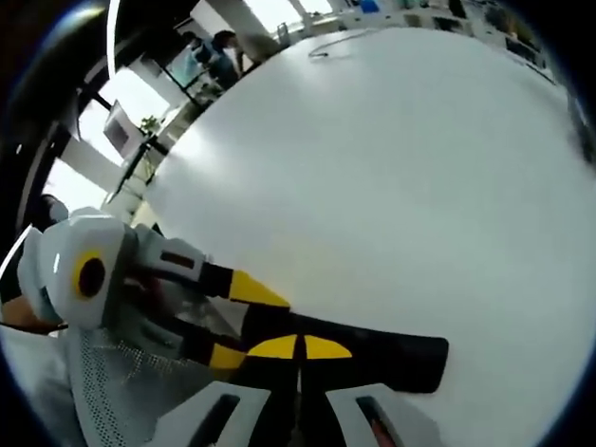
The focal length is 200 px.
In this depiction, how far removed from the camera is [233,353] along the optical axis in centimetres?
11.5

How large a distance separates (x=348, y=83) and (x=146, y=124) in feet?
10.56

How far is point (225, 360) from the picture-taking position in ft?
0.36

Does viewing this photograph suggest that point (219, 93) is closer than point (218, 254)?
No

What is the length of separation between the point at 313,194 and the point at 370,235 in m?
0.07

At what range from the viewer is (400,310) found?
4.64 inches

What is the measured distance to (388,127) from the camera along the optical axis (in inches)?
7.90

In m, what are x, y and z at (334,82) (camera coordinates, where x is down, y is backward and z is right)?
(-0.278, -0.316, 0.070)

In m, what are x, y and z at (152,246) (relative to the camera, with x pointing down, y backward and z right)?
(0.015, -0.119, -0.108)

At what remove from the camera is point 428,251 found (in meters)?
0.13

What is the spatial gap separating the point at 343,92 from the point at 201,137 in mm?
416

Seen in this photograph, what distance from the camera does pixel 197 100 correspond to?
1.76 meters

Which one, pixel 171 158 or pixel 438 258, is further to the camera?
pixel 171 158

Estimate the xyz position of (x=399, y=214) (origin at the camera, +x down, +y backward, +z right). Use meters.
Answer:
(-0.009, -0.152, 0.084)

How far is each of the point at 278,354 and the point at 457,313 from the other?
0.400ft

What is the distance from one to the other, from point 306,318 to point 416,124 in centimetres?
23.4

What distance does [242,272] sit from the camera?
14.1 cm

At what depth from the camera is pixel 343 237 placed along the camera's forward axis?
0.17 meters

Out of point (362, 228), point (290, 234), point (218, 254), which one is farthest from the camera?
point (218, 254)

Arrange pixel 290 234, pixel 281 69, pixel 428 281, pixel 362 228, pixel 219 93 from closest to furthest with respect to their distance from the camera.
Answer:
pixel 428 281
pixel 362 228
pixel 290 234
pixel 281 69
pixel 219 93

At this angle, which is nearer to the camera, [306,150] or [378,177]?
[378,177]

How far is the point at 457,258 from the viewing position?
113 millimetres

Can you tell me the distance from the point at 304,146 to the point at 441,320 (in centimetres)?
23.9
